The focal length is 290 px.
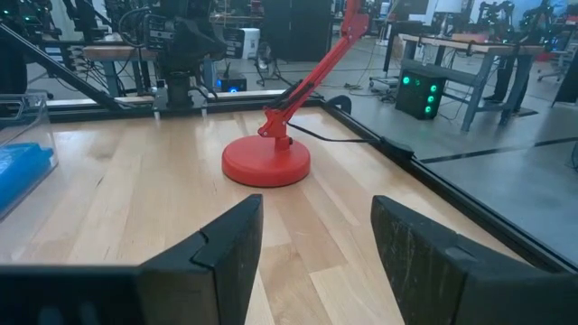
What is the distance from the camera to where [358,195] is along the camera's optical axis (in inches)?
16.69

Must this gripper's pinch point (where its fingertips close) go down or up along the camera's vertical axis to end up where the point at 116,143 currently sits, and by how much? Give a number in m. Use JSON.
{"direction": "up", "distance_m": 0.056}

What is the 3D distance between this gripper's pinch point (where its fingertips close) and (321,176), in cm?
35.9

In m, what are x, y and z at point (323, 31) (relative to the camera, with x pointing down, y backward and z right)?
(-2.065, -4.557, 0.555)

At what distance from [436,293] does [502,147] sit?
3.829 metres

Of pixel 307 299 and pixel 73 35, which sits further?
pixel 73 35

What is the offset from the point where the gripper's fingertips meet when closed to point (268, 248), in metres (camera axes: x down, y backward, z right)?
(0.076, -0.215, -0.032)

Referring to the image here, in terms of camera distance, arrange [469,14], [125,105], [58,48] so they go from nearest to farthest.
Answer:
[125,105]
[58,48]
[469,14]

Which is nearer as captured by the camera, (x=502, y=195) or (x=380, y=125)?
(x=502, y=195)

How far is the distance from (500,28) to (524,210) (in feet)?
7.618

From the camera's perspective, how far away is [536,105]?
448.3 centimetres

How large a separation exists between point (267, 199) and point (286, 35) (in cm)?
458.6

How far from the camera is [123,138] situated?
21.82 inches

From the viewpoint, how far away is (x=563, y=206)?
7.250 ft

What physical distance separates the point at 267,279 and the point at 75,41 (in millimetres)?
2556

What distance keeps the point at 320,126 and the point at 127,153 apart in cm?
39.4

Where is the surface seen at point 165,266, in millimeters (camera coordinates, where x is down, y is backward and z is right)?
(21, -58, -24)

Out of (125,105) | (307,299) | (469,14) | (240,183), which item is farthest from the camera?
(469,14)

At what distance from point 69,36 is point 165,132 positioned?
2220 millimetres

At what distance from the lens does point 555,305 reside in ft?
0.129

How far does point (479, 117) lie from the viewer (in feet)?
13.082

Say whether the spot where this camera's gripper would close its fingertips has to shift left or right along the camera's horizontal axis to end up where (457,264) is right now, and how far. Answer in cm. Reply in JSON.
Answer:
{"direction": "right", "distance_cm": 2.4}

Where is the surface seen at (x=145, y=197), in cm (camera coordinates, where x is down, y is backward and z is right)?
(4.6, -39.6, -19.3)

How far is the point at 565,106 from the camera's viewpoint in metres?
4.474

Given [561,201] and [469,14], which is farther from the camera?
[469,14]

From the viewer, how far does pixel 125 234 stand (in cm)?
33.2

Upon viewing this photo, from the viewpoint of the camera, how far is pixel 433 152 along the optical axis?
9.693 ft
